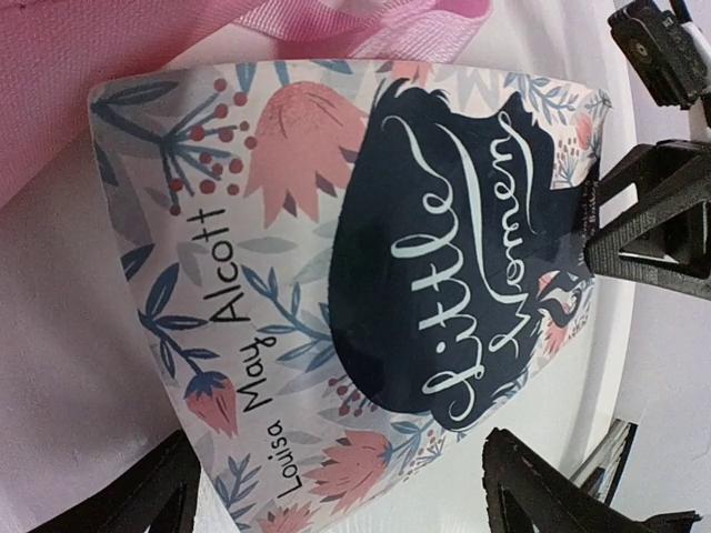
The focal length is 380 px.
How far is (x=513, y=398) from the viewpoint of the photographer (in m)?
0.19

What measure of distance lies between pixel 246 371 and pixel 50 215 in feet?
0.20

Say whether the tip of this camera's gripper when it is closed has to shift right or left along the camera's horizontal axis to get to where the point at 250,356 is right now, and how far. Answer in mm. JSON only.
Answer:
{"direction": "left", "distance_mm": 22}

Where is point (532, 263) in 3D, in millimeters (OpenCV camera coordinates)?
(75, 2, 139)

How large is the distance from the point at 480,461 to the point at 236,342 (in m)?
0.17

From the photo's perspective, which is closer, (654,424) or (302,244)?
(302,244)

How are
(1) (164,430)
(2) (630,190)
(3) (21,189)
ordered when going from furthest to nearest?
1. (2) (630,190)
2. (1) (164,430)
3. (3) (21,189)

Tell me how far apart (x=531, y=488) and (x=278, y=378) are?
6.4cm

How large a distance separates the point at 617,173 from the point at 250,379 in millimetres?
206

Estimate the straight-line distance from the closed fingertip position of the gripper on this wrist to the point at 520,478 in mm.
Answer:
46

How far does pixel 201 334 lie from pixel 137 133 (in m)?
0.04

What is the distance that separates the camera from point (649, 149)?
159 mm

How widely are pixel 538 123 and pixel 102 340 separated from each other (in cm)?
15.9

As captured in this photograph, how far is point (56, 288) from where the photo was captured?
72mm

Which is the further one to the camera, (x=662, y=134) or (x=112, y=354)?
(x=662, y=134)

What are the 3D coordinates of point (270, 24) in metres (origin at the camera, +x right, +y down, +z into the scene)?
(-0.022, -0.068, 0.094)

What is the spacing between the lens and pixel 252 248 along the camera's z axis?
76mm

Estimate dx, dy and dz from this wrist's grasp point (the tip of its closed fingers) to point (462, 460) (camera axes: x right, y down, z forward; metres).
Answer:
(0.060, 0.051, 0.076)

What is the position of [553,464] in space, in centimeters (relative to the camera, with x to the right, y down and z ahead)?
(17.8, 17.6, 25.8)

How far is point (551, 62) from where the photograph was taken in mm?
196

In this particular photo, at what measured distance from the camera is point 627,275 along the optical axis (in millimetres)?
138

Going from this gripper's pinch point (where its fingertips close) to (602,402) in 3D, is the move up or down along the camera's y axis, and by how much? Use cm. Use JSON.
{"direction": "down", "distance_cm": 10.2}

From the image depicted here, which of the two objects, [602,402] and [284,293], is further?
[602,402]

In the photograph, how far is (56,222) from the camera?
2.79 inches

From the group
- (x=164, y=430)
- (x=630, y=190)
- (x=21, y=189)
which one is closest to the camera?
(x=21, y=189)

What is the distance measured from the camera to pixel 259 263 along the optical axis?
0.08 metres

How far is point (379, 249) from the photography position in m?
0.10
